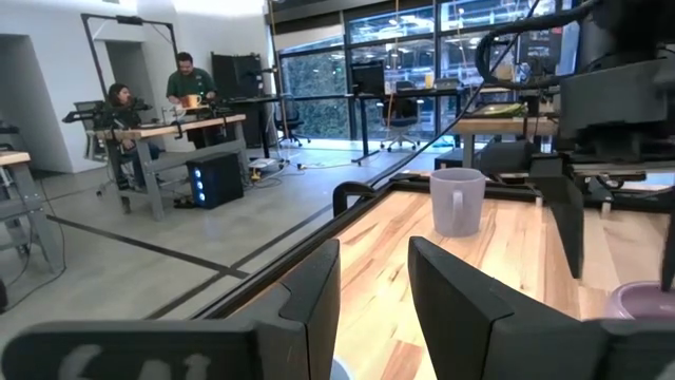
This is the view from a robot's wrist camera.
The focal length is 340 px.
I need to know: is the surface at (217, 131) nearer the camera than the surface at (104, 263) is?
no
Could you estimate how far the surface at (582, 113) is from the camera? Round it.
~0.2m
In this photo, does the surface at (311, 183) lie less than 2m from the point the shot was taken from?
no
The surface at (390, 16) and the surface at (196, 145): which one is nearer to the camera?
the surface at (196, 145)
How far is the surface at (68, 193) located from the surface at (390, 16)? Round it.
~4.8m
